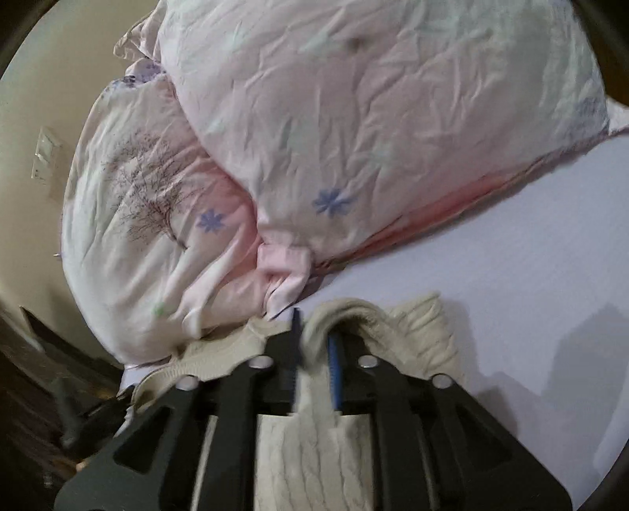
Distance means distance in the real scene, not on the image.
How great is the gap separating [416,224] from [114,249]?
0.317 metres

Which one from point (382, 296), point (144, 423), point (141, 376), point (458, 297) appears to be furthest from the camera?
point (141, 376)

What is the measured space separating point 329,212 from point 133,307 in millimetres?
279

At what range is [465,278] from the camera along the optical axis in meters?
0.141

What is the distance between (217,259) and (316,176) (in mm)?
136

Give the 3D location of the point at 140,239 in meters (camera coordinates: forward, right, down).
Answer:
(0.212, -0.186, -0.022)

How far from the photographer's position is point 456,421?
1.88 inches

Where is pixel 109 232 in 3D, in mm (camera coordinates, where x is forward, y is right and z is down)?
(204, -236, -30)

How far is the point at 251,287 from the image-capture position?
9.33 inches

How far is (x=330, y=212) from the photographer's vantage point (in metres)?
0.168

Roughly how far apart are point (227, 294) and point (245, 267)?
0.108 feet

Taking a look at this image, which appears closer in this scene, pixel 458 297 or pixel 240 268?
pixel 458 297

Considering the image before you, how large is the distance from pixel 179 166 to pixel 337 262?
0.594 feet

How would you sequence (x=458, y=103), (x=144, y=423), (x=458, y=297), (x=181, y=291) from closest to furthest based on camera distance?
1. (x=144, y=423)
2. (x=458, y=103)
3. (x=458, y=297)
4. (x=181, y=291)

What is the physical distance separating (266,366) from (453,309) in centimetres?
12.3

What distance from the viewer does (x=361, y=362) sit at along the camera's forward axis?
0.078m

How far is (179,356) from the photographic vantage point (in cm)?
29.5

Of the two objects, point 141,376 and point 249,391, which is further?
point 141,376

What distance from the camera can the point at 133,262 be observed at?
0.729 ft

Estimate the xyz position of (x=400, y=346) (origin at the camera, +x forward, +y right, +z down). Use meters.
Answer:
(0.112, 0.045, 0.044)

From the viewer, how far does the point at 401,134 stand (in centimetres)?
12.1

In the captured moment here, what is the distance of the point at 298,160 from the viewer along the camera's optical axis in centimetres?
14.8

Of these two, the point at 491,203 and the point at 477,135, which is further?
the point at 491,203
